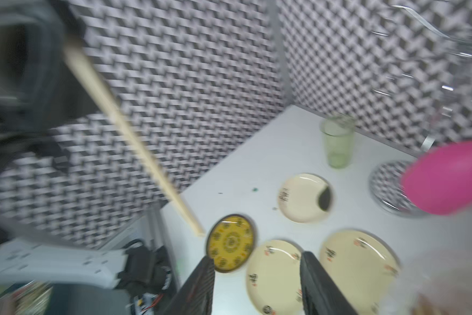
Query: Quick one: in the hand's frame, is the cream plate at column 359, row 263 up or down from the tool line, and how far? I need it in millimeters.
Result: 268 millimeters down
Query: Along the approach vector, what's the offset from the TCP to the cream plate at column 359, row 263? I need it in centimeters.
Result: Roughly 19.5 centimeters
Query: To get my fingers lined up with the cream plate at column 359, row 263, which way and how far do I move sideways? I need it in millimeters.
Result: 238 millimeters right
